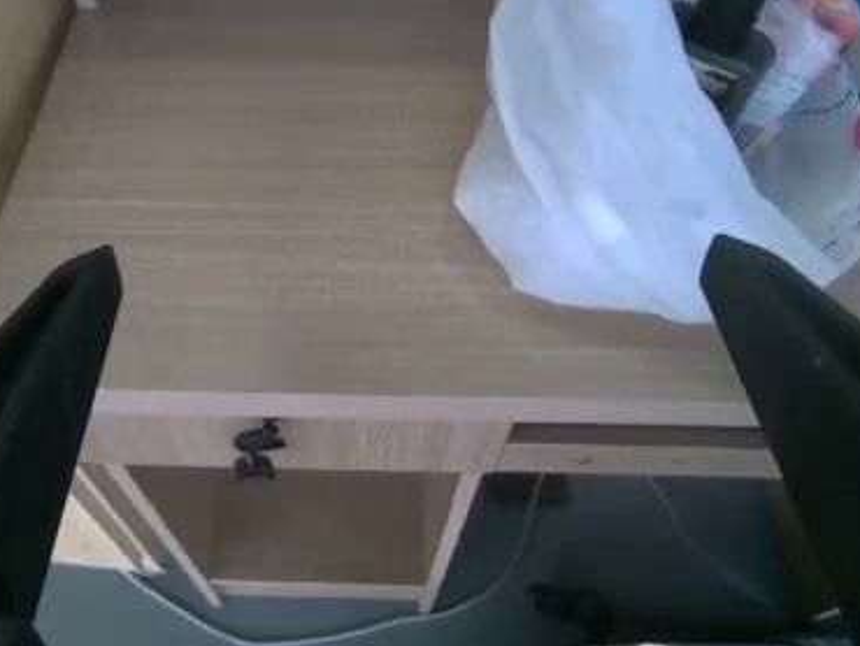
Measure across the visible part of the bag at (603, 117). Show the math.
True size ≈ 13.3 cm
Edges: (457, 191), (692, 74)
Size in pixels = √((692 − 457)² + (191 − 74)²) = 263 px
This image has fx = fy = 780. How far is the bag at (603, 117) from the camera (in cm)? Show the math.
Depth = focal length × true size / size in pixels = 780 × 13.3 / 263 = 39.4 cm
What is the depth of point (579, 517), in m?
1.09
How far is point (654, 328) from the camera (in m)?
0.43
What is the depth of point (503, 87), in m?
0.43
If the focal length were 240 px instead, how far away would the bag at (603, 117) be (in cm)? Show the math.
Depth = focal length × true size / size in pixels = 240 × 13.3 / 263 = 12.1 cm
